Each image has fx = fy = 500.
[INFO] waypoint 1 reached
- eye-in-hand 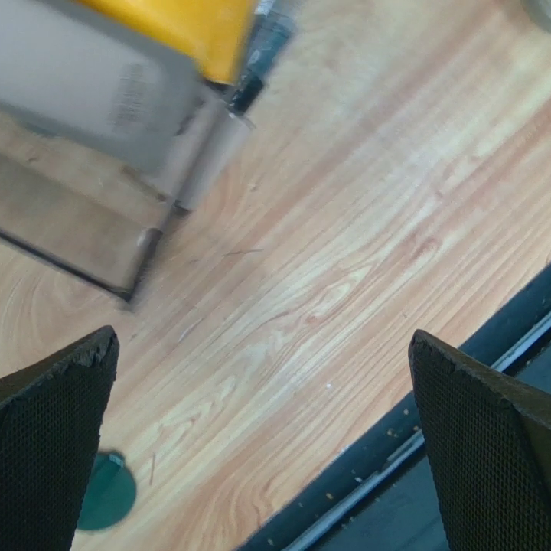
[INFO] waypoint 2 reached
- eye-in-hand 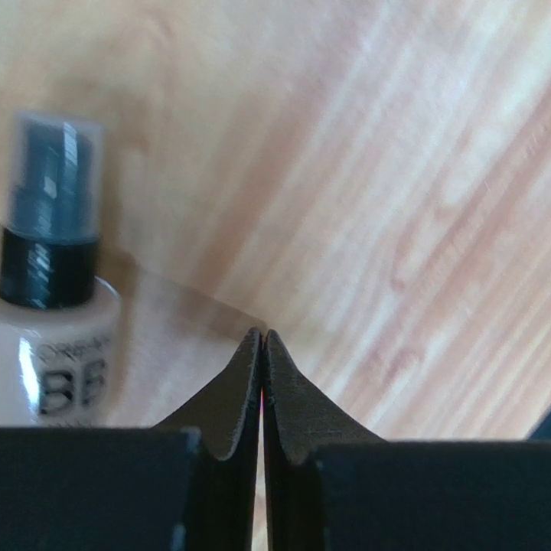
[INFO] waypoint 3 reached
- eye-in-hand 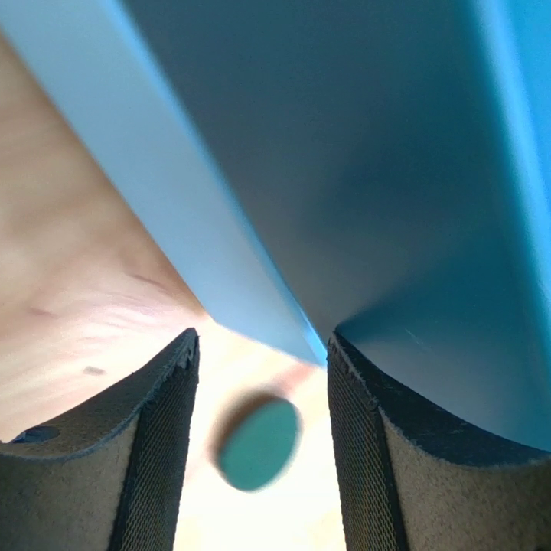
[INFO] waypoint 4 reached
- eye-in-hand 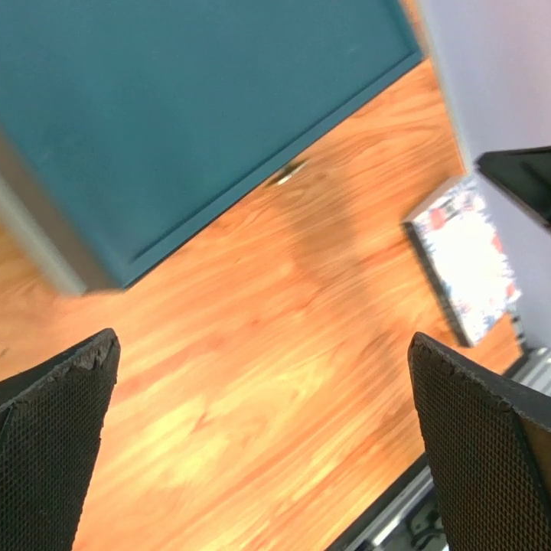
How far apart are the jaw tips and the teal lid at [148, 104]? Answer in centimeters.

Approximately 18.4 cm

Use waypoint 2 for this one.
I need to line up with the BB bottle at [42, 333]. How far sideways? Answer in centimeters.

Left: 5.2 cm

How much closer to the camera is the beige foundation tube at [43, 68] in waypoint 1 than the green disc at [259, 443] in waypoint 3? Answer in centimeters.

14.1 cm

